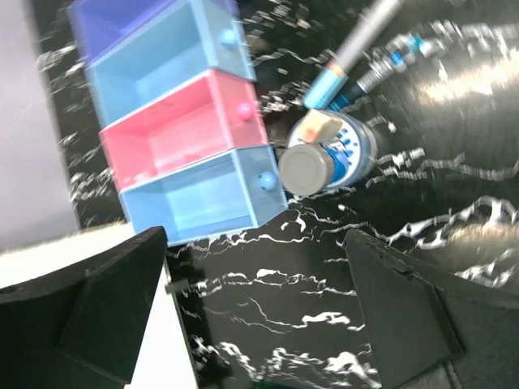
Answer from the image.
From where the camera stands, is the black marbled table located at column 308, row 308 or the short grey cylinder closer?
the short grey cylinder
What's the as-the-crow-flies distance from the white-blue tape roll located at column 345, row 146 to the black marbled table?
0.198 m
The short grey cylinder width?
0.035 m
